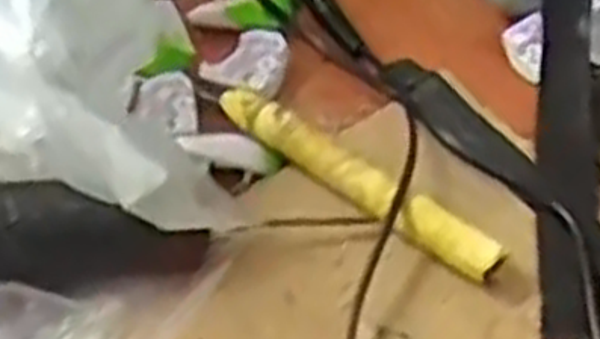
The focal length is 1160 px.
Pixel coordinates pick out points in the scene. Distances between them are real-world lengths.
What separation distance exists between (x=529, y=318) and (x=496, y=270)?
21 mm

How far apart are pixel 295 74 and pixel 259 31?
2.5 cm

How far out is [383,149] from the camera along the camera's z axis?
1.503 ft

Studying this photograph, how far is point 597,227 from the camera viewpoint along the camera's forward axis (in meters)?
0.439

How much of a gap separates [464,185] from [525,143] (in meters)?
0.033

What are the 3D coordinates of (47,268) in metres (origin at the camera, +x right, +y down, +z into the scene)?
(-0.088, 0.035, 0.417)

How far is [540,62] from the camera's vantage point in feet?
1.580

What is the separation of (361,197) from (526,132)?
0.257ft

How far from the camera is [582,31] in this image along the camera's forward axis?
0.478 meters

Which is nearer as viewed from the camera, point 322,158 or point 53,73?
point 53,73

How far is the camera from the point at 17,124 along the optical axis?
12.68 inches

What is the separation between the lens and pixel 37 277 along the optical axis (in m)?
0.419

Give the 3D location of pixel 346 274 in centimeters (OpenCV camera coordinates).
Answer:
(1.7, 3.8, 42.8)

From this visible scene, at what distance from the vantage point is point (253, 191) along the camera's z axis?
46.7 cm

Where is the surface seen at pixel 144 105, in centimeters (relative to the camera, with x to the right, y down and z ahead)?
(-6.4, -2.7, 48.6)

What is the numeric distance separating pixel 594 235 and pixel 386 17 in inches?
5.97

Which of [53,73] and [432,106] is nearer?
[53,73]

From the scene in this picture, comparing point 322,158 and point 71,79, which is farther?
point 322,158

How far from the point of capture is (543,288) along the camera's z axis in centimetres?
42.2

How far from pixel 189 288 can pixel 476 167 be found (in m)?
0.122

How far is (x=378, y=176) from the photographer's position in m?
0.444
